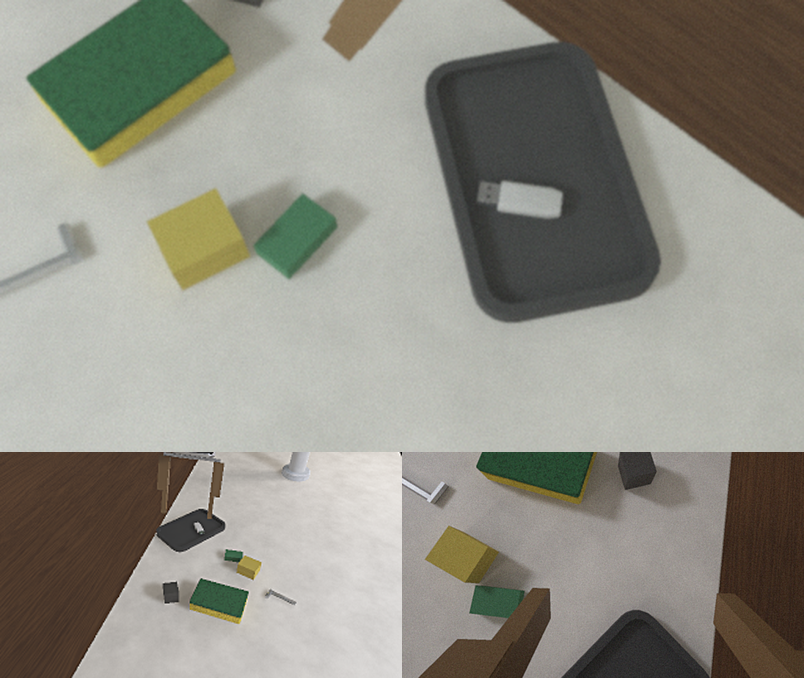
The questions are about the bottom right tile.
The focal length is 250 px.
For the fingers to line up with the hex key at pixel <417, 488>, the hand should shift 8.0 inches to the left.
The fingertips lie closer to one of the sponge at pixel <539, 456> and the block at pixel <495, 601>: the block.
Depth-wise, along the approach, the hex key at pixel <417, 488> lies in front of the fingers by 5.0 inches.
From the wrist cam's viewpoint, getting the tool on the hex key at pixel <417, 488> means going up.
